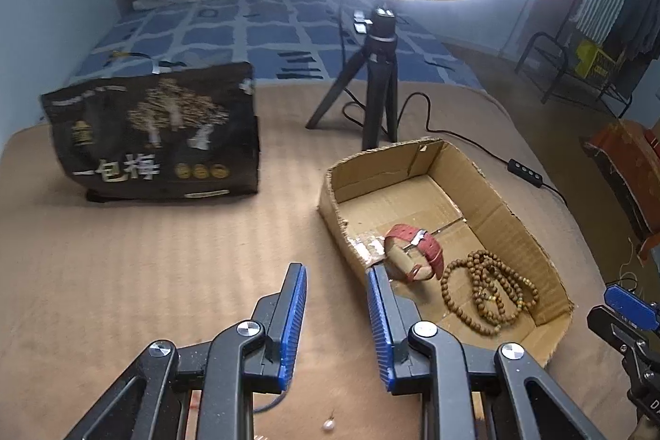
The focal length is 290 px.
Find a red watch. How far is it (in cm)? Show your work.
Pixel: (414, 271)
Endpoints: (411, 225), (417, 280)
Apparent span = sqrt((417 - 411)^2 + (280 - 225)^2) = 55 px
Physical span: about 4.8 cm
Depth = focal length * physical span / apparent span = 290 * 4.8 / 55 = 25.3 cm
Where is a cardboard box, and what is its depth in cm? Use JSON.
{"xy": [422, 183], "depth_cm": 35.0}
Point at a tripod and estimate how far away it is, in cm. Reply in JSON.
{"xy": [377, 52], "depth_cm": 25.0}
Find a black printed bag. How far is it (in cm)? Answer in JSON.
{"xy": [171, 135], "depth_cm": 23.6}
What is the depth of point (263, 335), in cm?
7.4
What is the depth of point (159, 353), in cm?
6.1
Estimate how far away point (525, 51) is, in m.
1.39
